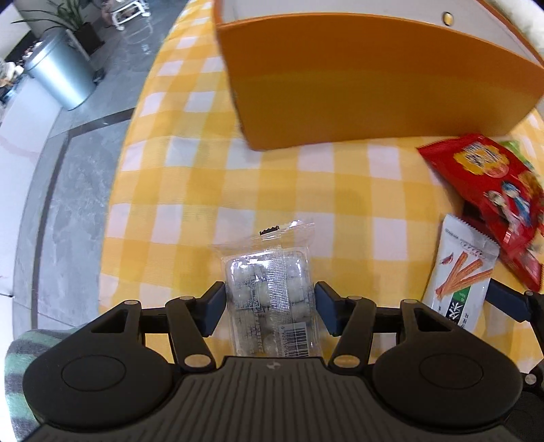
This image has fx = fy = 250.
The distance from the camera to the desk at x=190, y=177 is 7.7 inches.
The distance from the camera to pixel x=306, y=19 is 3.4 inches.
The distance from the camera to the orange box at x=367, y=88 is 5.3 inches.
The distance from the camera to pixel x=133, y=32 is 40.0 inches.
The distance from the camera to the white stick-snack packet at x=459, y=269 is 5.7 inches.
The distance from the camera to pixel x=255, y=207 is 7.3 inches.
